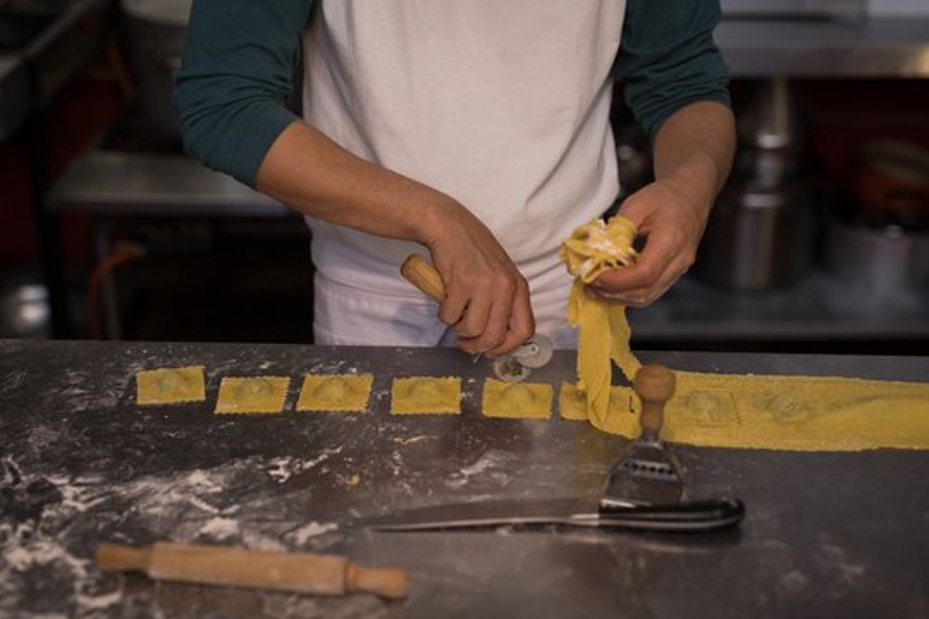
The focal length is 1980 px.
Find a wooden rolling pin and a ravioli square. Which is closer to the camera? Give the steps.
Wooden rolling pin: at (252, 569), depth: about 157.7 cm
Ravioli square: at (252, 394), depth: about 184.2 cm
Depths: 157.7 < 184.2
Closer: wooden rolling pin
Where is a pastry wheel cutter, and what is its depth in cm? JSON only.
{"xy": [501, 365], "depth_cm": 189.1}
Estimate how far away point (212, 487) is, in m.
1.71
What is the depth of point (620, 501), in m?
1.69
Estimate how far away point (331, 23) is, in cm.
194.1
